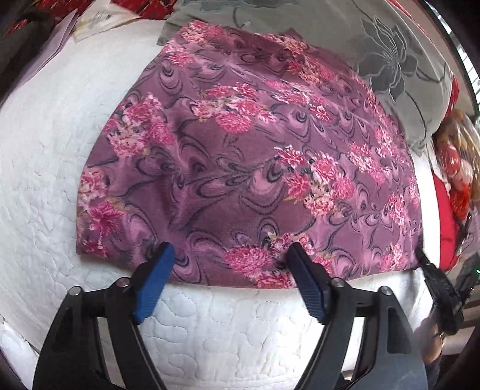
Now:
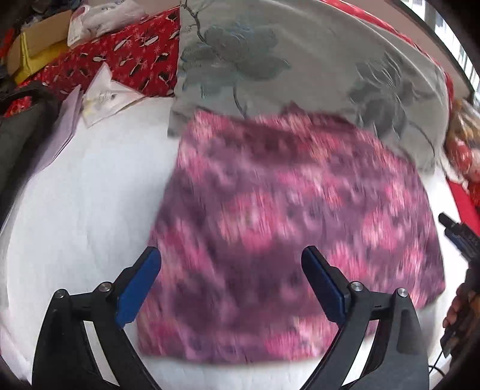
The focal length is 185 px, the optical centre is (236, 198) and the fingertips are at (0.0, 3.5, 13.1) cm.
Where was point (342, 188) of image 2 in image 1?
[331, 108]
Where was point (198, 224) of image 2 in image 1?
[171, 103]
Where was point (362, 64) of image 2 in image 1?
[369, 23]
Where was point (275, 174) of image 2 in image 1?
[262, 78]
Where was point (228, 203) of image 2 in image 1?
[207, 91]
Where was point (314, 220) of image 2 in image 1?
[299, 121]
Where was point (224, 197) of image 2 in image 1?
[204, 85]
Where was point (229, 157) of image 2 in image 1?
[216, 57]
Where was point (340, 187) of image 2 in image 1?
[329, 107]
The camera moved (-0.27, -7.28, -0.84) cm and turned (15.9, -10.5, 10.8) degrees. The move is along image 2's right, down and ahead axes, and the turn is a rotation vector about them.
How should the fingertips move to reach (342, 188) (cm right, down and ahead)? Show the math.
Match in image 1: (331, 108)
Lens distortion: too large to triangulate
Estimated depth ≈ 20.6 cm
Right of the camera ≈ 13.5 cm
Down from the camera ≈ -1.2 cm
From the fingertips = (right, down, depth) - fingertips = (13.5, -1.2, 20.6) - (0.0, 3.5, 13.1) = (13.5, -4.7, 7.5) cm
Would the fingertips close on that exact spot? no
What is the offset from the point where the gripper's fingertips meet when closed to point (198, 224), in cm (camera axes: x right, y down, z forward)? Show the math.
Match in image 1: (171, 103)
Lens distortion: too large to triangulate
Estimated depth ≈ 18.5 cm
Right of the camera = (x - centre x) × depth / focal length = (198 - 236) × 18.5 / 185 = -3.8 cm
Down from the camera = (y - centre y) × depth / focal length = (224 - 198) × 18.5 / 185 = 2.6 cm
From the fingertips = (right, down, depth) - fingertips = (-3.8, 2.6, 18.5) - (0.0, 3.5, 13.1) = (-3.8, -0.9, 5.4) cm
Would the fingertips close on that exact spot? no
